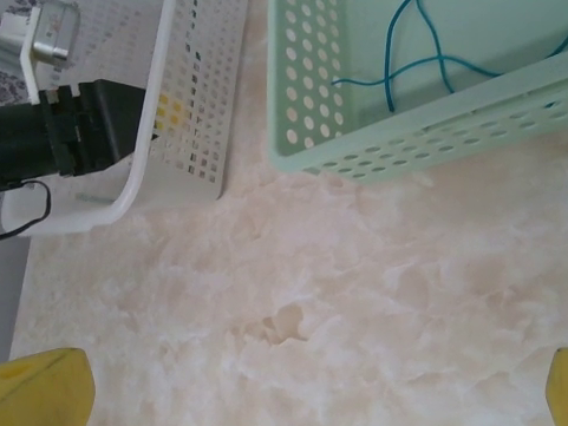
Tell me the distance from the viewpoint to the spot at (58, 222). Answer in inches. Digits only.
14.9
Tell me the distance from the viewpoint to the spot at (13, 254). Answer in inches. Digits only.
29.5
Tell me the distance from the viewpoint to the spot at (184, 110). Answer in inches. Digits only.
14.8
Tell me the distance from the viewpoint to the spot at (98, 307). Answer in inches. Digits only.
20.9
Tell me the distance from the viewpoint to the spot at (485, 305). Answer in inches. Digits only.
9.6
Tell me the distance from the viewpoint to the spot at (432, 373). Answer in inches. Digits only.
10.1
